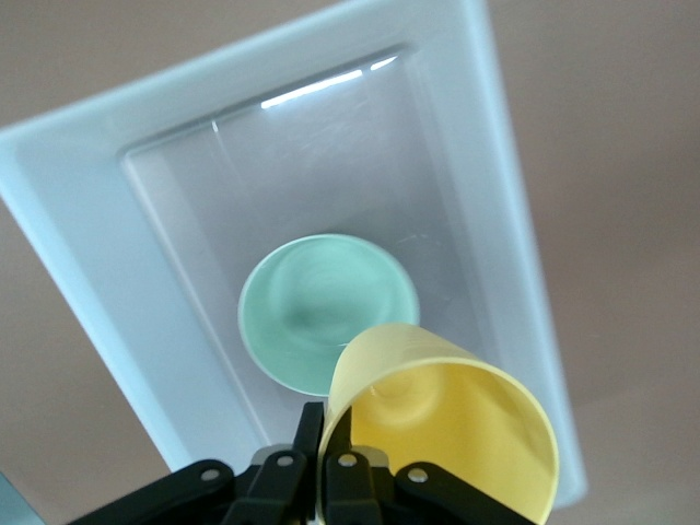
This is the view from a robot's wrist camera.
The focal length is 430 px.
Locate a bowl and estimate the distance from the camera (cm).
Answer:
(317, 312), 34.2 centimetres
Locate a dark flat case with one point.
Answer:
No dark flat case in this image.
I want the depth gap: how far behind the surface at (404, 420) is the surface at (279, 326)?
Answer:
Approximately 12.3 centimetres.
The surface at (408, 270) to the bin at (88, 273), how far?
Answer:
Approximately 21.6 centimetres.
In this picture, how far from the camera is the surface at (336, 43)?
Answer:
Approximately 26.4 centimetres.
